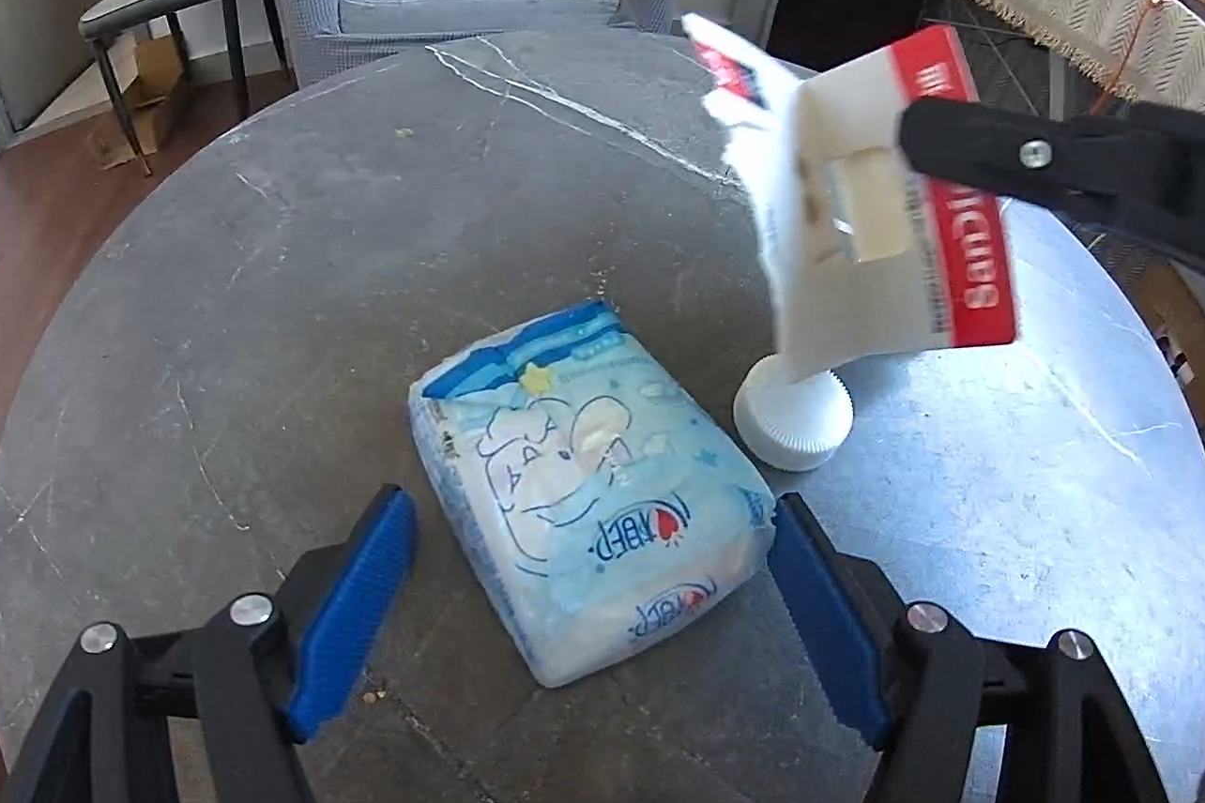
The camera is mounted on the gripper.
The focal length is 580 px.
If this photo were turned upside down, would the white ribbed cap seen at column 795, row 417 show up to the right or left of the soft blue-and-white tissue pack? Left.
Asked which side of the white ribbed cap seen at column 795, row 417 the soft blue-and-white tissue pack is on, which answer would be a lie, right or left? Right.
